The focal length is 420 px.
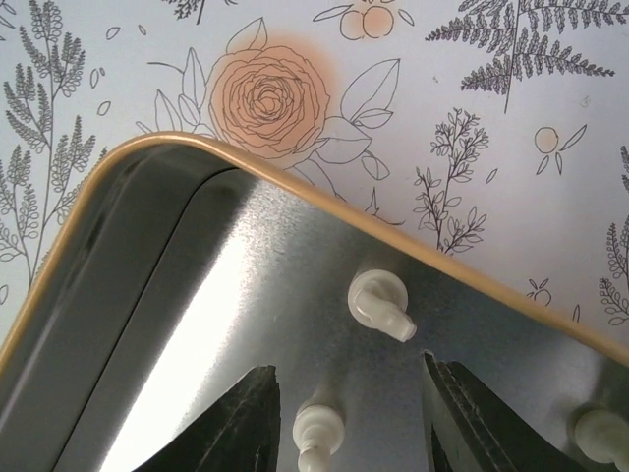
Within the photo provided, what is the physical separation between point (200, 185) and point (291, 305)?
0.05m

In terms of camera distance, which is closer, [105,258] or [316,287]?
[105,258]

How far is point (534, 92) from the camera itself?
13.2cm

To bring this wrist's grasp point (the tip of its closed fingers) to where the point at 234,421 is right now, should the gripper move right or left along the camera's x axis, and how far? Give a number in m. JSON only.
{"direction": "left", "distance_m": 0.023}

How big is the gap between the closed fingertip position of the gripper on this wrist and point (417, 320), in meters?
0.04

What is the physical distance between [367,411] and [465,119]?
100 mm

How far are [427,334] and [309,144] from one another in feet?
0.24

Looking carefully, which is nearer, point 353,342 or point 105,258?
point 105,258

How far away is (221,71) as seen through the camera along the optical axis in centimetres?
14.1

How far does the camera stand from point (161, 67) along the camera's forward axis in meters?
0.14

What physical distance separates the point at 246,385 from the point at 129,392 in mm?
79

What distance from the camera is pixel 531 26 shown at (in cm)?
13.1

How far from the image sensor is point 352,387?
0.442ft

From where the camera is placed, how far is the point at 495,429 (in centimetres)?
6.1

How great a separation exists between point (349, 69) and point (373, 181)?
0.122 ft

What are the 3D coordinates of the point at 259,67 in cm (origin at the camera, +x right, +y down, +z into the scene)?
(-1.7, -5.5, 14.0)

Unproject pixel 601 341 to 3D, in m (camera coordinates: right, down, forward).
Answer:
(0.058, 0.021, 0.080)

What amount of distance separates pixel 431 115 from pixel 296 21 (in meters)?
0.05

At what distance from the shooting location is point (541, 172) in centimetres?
13.3

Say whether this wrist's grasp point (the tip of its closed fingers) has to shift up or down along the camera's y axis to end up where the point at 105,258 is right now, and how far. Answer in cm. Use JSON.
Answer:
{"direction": "up", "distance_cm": 3.0}

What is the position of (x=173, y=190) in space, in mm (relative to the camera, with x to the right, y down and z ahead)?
(-39, -13, 121)

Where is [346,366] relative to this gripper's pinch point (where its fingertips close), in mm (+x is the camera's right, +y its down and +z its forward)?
(0, 7, 40)

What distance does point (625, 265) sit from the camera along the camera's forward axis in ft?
0.43

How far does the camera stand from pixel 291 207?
13.6 centimetres

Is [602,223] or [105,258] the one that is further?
[602,223]
